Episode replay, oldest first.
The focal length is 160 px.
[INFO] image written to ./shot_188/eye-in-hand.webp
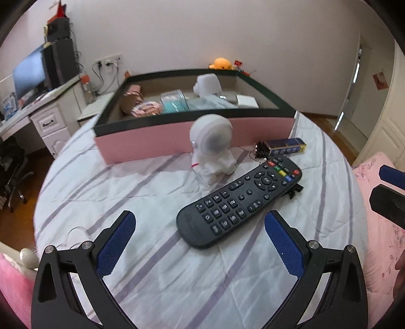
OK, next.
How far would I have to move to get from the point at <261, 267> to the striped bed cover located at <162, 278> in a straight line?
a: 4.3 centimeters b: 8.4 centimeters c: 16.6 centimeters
b
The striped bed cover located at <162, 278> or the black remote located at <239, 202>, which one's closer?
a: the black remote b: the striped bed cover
b
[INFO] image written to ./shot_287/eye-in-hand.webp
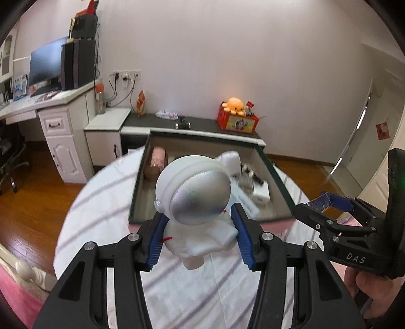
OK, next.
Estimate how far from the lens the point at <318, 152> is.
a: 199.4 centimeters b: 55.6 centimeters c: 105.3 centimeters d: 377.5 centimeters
a
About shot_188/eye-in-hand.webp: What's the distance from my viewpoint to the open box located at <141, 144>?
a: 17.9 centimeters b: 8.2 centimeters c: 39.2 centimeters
a
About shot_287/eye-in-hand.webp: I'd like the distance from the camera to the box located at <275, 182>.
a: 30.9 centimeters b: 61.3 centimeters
a
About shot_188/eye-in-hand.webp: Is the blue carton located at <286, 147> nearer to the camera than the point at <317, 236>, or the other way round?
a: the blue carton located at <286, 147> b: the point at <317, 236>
b
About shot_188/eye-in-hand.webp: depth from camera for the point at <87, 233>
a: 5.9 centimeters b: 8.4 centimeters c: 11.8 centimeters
c
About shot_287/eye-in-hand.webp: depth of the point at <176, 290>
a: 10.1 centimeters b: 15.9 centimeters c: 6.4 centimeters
b
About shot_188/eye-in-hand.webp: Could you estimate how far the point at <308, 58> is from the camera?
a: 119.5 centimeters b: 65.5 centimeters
a
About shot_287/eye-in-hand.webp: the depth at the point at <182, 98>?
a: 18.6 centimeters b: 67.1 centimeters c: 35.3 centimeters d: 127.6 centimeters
d
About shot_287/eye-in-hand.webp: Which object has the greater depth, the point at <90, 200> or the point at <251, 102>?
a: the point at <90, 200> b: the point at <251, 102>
b
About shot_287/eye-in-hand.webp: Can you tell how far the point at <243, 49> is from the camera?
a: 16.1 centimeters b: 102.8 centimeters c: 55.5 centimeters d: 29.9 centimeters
b
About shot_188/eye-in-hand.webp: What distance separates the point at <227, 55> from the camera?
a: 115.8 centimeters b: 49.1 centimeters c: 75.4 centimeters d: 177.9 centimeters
a
